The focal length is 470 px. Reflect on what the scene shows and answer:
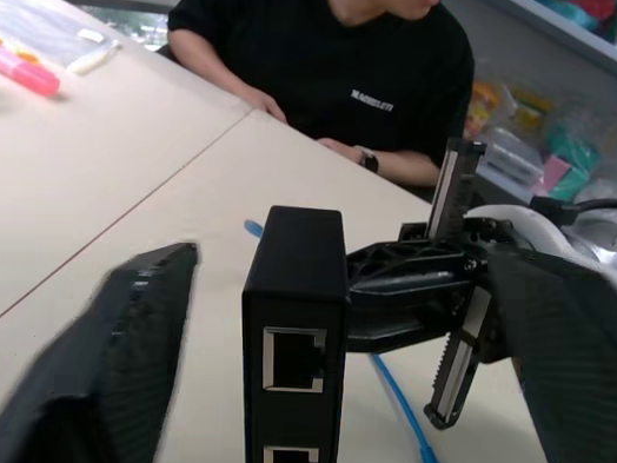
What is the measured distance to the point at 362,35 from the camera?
0.800m

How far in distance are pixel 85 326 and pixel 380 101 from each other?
2.700 feet

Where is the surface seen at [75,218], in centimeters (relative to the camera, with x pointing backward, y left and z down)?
(-31.3, 16.0, -0.9)

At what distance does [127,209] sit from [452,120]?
705 millimetres

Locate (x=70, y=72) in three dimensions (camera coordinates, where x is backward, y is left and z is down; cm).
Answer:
(-47.2, 24.9, -16.6)

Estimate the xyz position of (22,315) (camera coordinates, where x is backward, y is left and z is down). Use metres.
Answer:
(-0.238, 0.150, 0.044)

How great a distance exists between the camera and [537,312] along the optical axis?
8.0 centimetres

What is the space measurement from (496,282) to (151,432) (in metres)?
0.071

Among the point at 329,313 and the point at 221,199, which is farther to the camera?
the point at 221,199

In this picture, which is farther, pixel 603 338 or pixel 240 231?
pixel 240 231

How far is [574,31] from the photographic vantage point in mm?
1182

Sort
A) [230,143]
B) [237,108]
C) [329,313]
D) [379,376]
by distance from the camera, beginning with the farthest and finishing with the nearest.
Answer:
[237,108]
[230,143]
[379,376]
[329,313]

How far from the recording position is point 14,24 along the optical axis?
48.0 centimetres

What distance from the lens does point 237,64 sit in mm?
825

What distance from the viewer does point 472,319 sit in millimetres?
167

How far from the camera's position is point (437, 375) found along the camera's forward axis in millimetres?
190

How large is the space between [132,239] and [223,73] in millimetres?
564

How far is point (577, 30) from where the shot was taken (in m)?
1.180

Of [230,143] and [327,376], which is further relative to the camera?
[230,143]

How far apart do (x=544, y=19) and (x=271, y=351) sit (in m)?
1.377

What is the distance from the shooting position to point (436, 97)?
33.60 inches

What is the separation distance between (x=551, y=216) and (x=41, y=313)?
0.260 m

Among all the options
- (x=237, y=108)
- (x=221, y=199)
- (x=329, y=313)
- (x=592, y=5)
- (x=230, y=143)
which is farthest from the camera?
(x=592, y=5)
